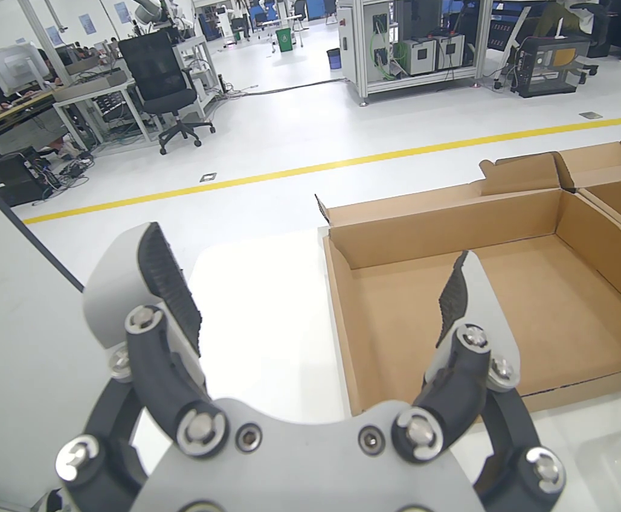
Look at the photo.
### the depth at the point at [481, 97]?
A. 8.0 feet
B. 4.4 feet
A

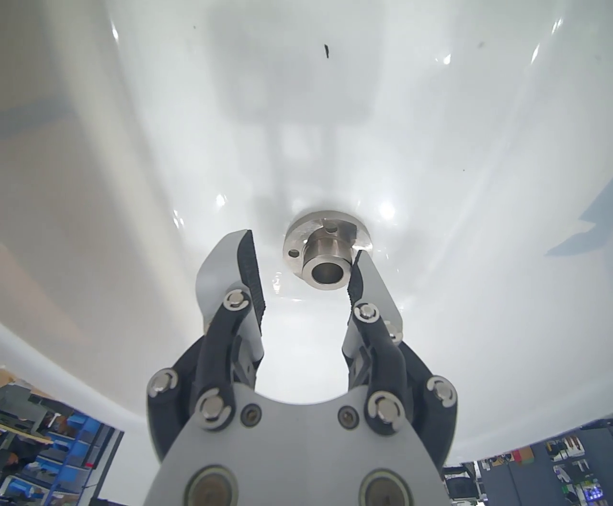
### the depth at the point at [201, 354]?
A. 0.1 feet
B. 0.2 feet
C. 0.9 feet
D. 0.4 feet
B

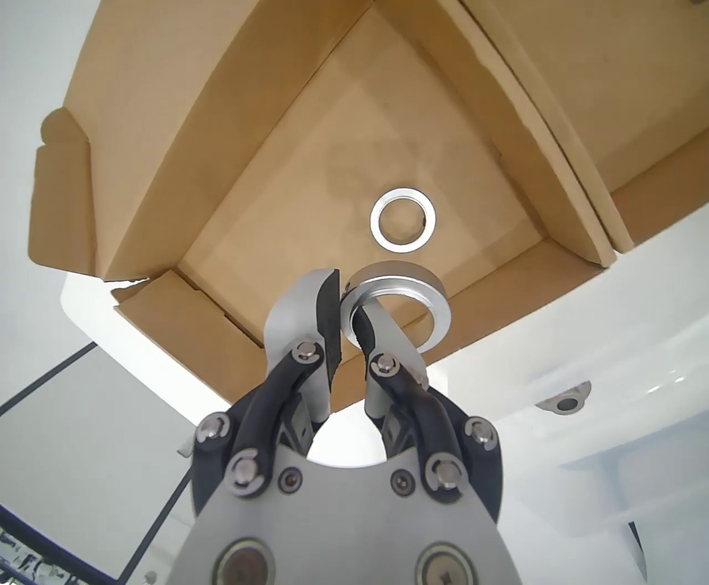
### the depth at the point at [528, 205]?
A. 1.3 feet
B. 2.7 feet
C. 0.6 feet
C

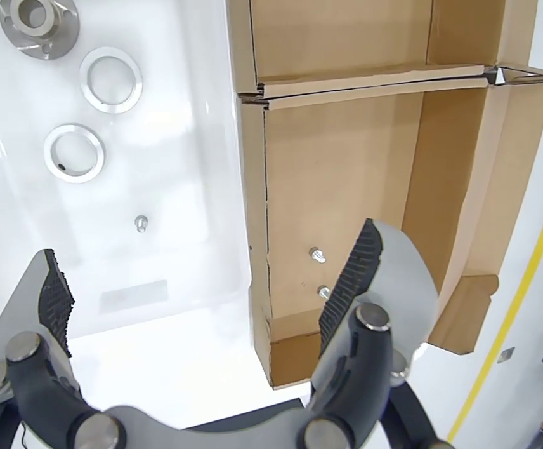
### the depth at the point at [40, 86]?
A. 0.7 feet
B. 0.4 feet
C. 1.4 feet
A

